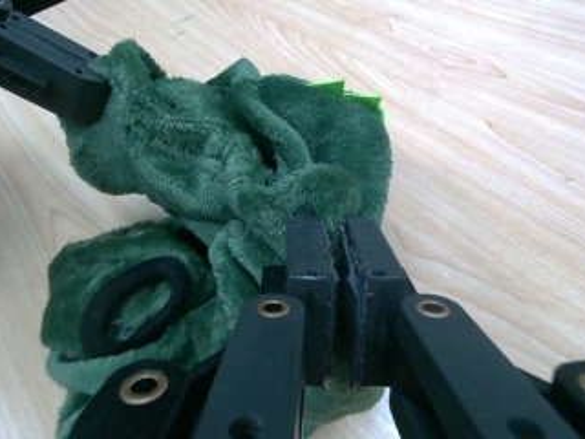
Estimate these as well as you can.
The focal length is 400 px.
Query: Is the spot at pixel column 37, row 26 further back in the scene than the spot at pixel column 132, row 33? Answer yes or no.
Result: no
Query: How far from the camera would you say the spot at pixel column 106, row 64 is? Use cm. Number only.
Result: 14.6
Query: Which of these two is further from the camera: the spot at pixel column 425, row 278, the spot at pixel column 443, row 35?
Result: spot at pixel column 443, row 35
Query: What is the depth value of the spot at pixel column 457, row 138? Use cm. Number only.
Result: 24.5
Query: I'm checking: the spot at pixel column 88, row 289 further than 10 centimeters from the camera? Answer yes or no.
Result: yes
